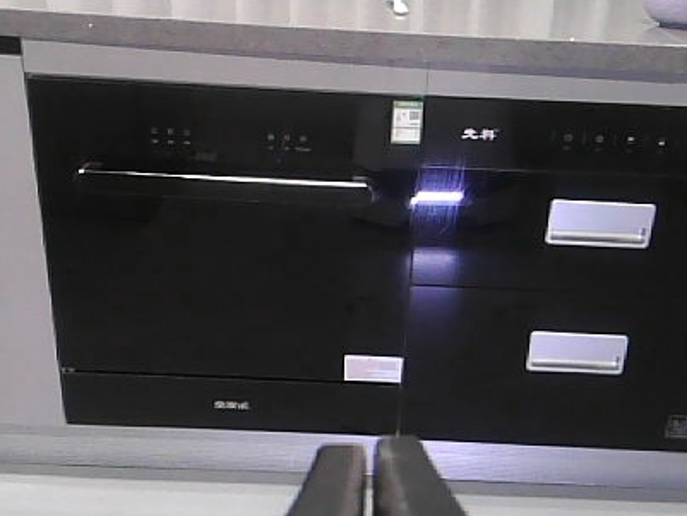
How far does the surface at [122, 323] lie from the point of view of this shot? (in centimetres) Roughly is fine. 142
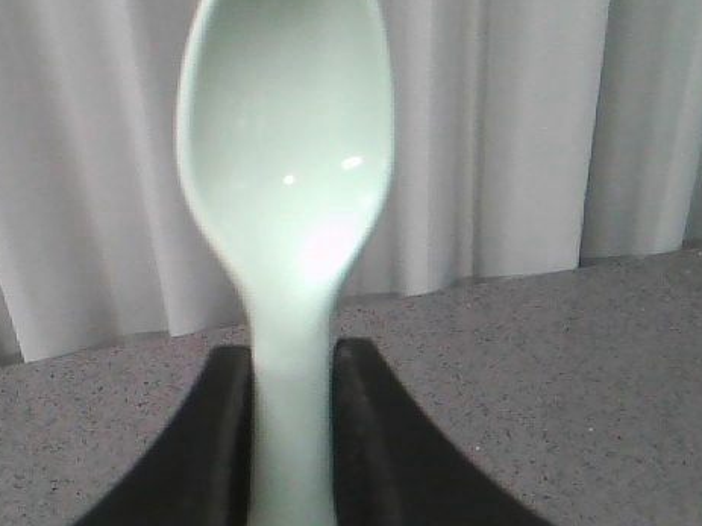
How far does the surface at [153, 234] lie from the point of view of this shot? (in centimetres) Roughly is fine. 70
